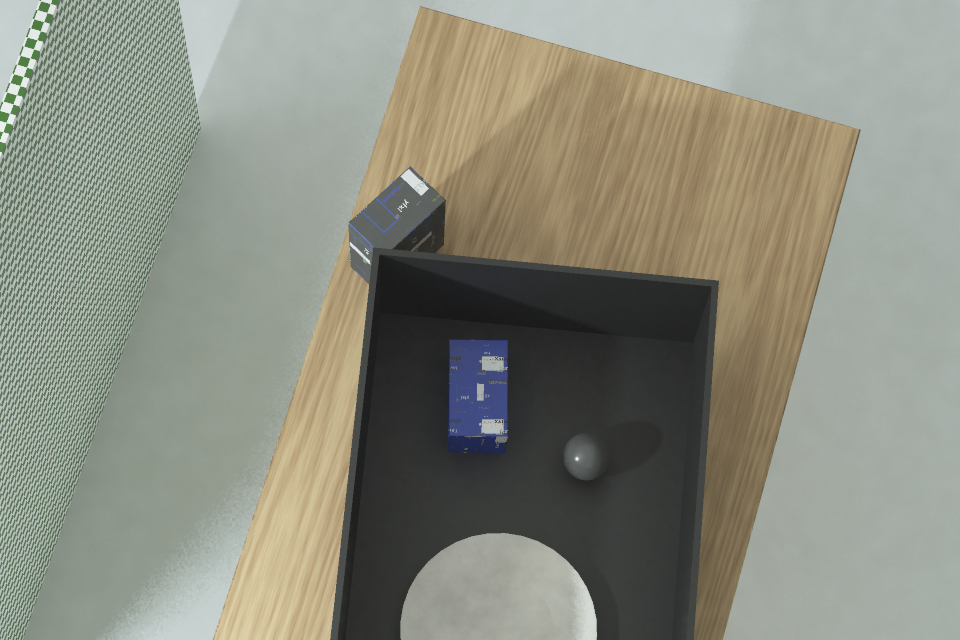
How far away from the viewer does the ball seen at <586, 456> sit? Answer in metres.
3.42
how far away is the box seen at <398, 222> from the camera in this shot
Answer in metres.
3.39
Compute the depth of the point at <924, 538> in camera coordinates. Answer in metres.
4.17
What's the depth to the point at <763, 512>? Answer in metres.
4.18
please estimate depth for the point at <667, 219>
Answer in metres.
3.58
